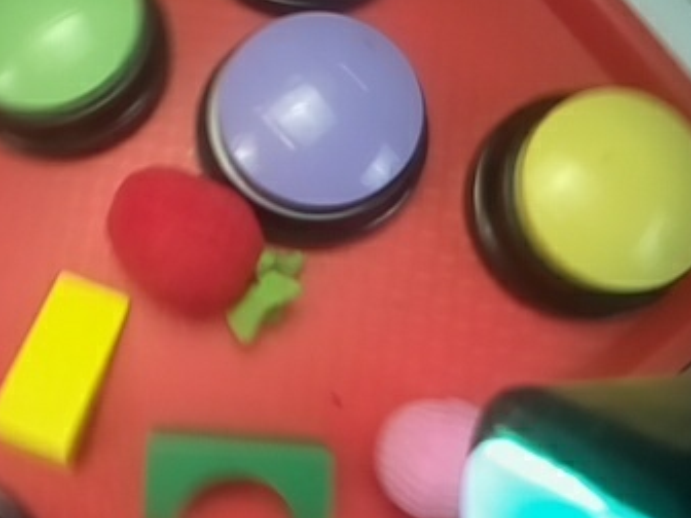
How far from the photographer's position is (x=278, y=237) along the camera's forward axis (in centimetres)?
25.2

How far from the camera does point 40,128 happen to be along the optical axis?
0.23 metres

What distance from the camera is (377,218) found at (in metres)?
0.25

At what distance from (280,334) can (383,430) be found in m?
0.05

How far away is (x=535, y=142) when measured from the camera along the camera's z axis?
24.8 centimetres

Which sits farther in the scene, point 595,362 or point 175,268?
point 595,362

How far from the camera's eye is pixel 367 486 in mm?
251

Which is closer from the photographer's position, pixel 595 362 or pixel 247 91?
pixel 247 91

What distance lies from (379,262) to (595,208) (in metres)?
0.08

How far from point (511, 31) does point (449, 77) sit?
0.113 feet

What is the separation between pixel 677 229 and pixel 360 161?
11.1 centimetres

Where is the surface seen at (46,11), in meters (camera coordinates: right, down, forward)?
(-0.105, -0.089, 0.227)

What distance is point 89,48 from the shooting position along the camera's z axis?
8.98 inches

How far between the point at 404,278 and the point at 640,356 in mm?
91

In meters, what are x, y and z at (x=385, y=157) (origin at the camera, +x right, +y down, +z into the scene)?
(0.014, -0.034, 0.236)

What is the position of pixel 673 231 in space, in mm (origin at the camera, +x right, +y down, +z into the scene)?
(112, -9, 250)

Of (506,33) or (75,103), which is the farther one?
(506,33)

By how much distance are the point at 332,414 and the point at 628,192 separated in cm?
12.8

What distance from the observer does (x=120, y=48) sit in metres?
0.23

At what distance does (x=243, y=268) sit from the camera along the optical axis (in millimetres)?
230

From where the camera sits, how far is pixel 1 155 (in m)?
0.25
